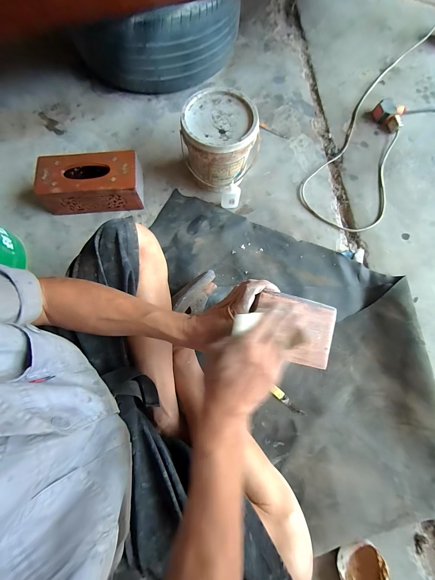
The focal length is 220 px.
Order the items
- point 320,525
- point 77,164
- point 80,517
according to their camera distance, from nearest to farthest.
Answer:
point 80,517, point 320,525, point 77,164

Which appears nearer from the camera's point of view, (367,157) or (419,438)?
(419,438)

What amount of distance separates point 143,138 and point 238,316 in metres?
0.751

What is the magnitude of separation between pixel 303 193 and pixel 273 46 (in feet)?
2.133

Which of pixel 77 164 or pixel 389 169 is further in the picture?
pixel 389 169

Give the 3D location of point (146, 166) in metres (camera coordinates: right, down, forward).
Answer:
(-0.223, -0.388, 0.708)

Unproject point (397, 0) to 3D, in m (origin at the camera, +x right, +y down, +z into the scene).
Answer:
(0.766, -1.229, 0.956)

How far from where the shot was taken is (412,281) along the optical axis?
0.643 m

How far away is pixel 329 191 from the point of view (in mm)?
720

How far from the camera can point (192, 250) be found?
0.624 meters

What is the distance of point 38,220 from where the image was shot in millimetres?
652

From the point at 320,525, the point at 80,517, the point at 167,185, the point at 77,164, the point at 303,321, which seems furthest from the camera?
the point at 167,185

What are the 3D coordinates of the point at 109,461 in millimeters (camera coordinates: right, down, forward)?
(-124, 197, 259)

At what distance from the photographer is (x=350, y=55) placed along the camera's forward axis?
844mm

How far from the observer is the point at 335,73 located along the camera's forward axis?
2.706 ft

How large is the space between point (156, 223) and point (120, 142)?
0.324 meters

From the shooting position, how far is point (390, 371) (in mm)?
553

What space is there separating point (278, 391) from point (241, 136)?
621 millimetres

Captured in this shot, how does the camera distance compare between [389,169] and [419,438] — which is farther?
[389,169]

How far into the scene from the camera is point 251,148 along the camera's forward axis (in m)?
0.576

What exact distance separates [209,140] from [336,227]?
0.435m

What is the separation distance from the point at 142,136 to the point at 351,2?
1069 millimetres

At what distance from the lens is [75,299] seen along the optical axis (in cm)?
33.1
